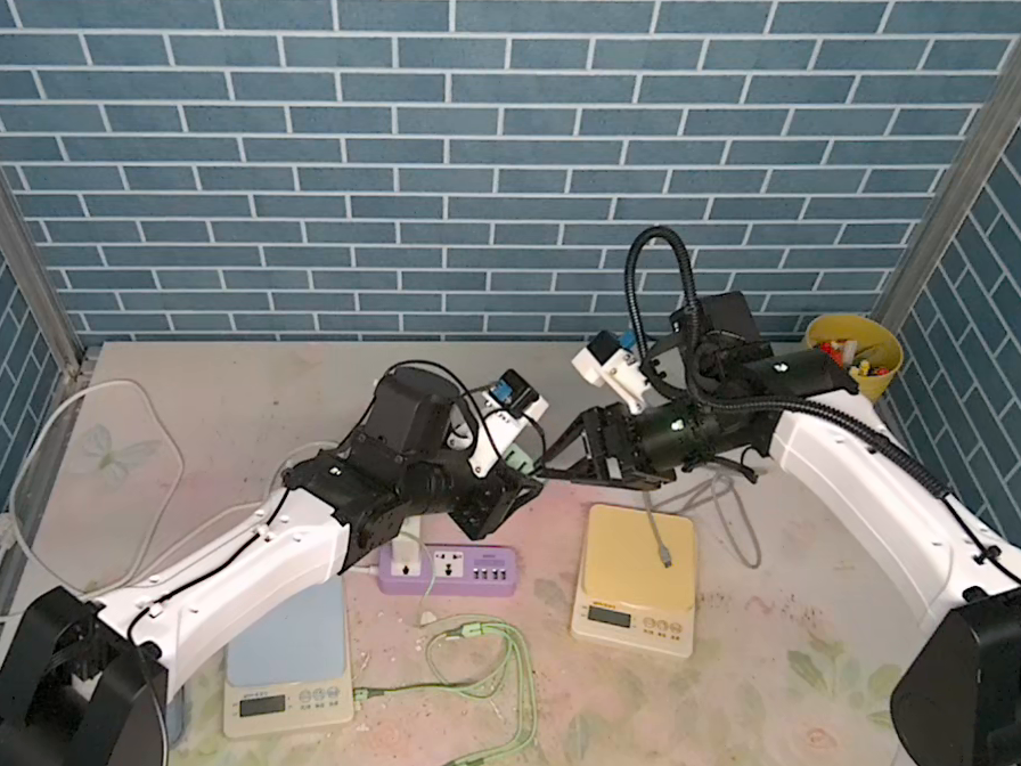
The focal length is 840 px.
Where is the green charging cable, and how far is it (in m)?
(512, 644), 0.932 m
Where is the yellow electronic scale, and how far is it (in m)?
(626, 594), 0.994 m
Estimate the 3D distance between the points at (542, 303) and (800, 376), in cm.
60.7
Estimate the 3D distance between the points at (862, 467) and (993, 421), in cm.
59.0
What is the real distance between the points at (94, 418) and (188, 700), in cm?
46.0
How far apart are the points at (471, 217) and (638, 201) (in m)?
0.215
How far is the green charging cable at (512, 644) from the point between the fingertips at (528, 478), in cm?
21.4
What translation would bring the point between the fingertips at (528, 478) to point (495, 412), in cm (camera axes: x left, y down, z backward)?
4.0, -6.4, 11.1
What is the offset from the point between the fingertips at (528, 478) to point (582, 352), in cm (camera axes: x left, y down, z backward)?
-4.8, -12.2, 3.8
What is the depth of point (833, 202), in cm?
107.9
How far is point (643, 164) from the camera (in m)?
1.033
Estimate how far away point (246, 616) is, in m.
0.544
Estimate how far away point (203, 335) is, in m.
1.217
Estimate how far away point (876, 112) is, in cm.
98.4
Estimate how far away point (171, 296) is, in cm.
119.9
